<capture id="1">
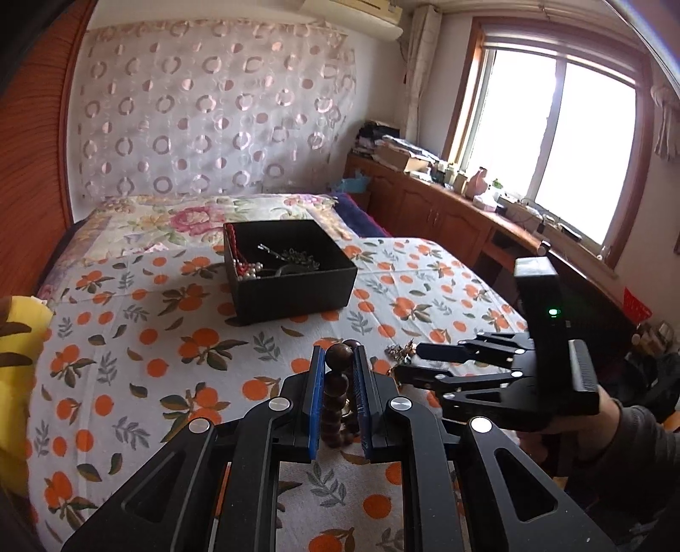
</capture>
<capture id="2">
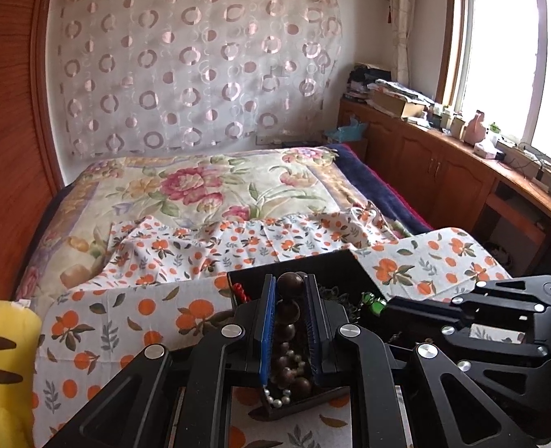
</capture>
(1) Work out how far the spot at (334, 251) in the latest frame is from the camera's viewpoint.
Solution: Seen from the camera, the spot at (334, 251) in the latest frame lies at a depth of 248 mm.
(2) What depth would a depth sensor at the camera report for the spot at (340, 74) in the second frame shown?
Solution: The estimated depth of the spot at (340, 74) in the second frame shown from the camera is 1846 mm.
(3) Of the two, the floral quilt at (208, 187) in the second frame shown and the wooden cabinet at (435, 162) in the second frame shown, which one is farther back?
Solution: Between the floral quilt at (208, 187) in the second frame shown and the wooden cabinet at (435, 162) in the second frame shown, the one lying at greater depth is the wooden cabinet.
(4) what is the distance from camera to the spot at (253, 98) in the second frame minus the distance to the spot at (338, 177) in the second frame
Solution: The difference in camera distance, the spot at (253, 98) in the second frame minus the spot at (338, 177) in the second frame, is 649 mm.
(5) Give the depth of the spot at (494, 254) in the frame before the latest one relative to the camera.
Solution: The distance from the camera to the spot at (494, 254) in the frame before the latest one comes out to 1211 mm.
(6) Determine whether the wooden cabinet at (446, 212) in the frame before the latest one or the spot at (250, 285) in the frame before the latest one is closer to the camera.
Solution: Between the wooden cabinet at (446, 212) in the frame before the latest one and the spot at (250, 285) in the frame before the latest one, the one more in the foreground is the spot at (250, 285) in the frame before the latest one.
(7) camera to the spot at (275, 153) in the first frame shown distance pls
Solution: The range from the camera to the spot at (275, 153) in the first frame shown is 1875 mm.
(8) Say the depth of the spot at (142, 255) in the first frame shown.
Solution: The depth of the spot at (142, 255) in the first frame shown is 295 mm.
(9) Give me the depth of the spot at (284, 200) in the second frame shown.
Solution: Looking through the camera, the spot at (284, 200) in the second frame shown is about 941 mm away.
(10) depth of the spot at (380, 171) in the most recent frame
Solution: The depth at the spot at (380, 171) in the most recent frame is 1739 mm.
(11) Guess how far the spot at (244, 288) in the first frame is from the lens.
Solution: The depth of the spot at (244, 288) in the first frame is 223 mm.
